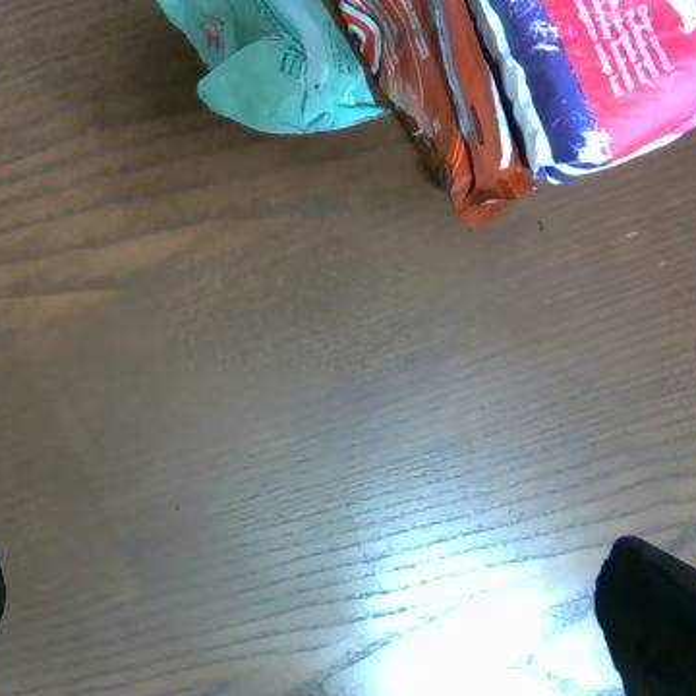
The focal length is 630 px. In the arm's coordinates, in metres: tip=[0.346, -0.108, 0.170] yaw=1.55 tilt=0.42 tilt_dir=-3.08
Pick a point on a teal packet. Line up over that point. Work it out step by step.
Teal packet: at (269, 57)
Where the gripper would land: (306, 413)
Offset right in the image: about -0.014 m
Offset up in the image: about 0.132 m
Image right, in the arm's axes = (cos(yaw), sin(yaw)) = (cos(1.55), sin(1.55)) = (0.021, 1.000)
Image up, in the arm's axes = (-sin(yaw), cos(yaw)) = (-1.000, 0.021)
Move = offset right * image right + offset up * image up = -0.014 * (0.021, 1.000) + 0.132 * (-1.000, 0.021) = (-0.132, -0.011) m
Target = tip + move = (0.346, -0.108) + (-0.132, -0.011) = (0.214, -0.119) m
Distance to move = sqrt((-0.132)^2 + (-0.011)^2) = 0.132 m
Already lined up (within 0.02 m)? 0.132 >= 0.02, so no
